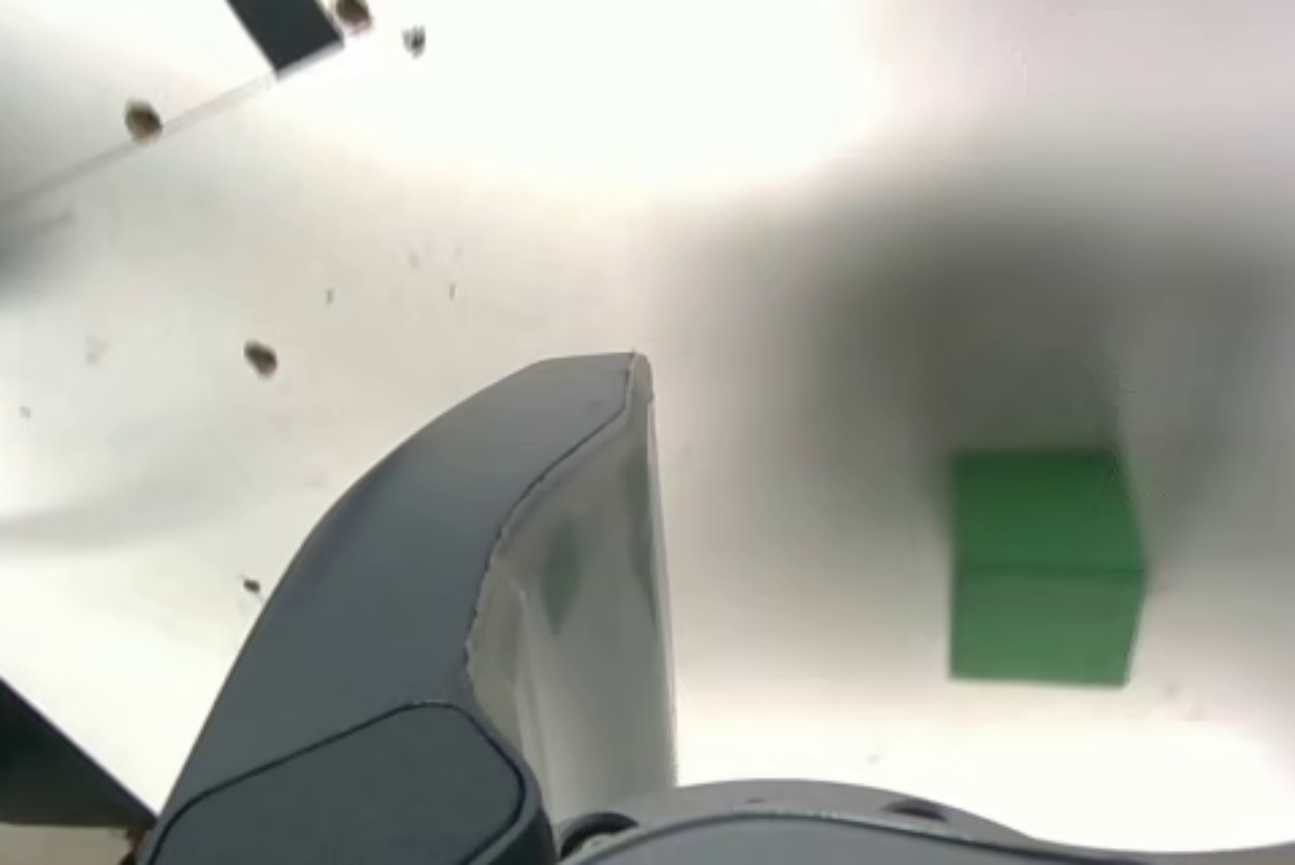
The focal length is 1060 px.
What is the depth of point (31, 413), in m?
0.32
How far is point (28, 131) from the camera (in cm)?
25.5
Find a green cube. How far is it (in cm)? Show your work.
Pixel: (1044, 565)
Edge pixels: (1047, 448), (1047, 681)
Span in the image = 681 − 448 = 233 px
True span ≈ 5.5 cm
Depth = focal length × true span / span in the image = 1060 × 5.5 / 233 = 25.0 cm
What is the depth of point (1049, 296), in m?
0.23
